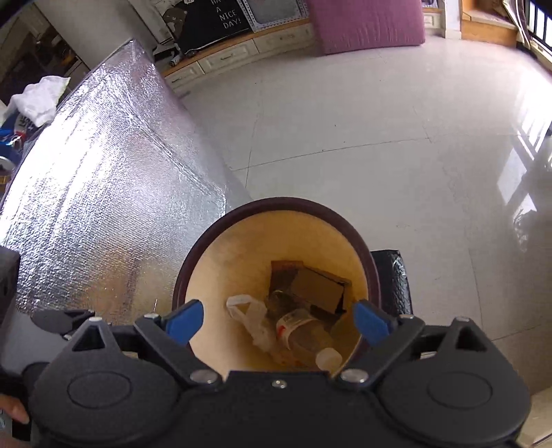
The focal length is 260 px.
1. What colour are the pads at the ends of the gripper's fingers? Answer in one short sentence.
The pads are blue.
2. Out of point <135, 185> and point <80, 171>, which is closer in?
Point <80, 171>
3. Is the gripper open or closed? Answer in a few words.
It is open.
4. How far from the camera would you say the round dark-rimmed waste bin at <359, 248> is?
25.2 cm
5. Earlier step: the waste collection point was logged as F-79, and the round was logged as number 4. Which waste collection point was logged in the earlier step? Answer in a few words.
Collection point F-79
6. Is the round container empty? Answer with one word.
No
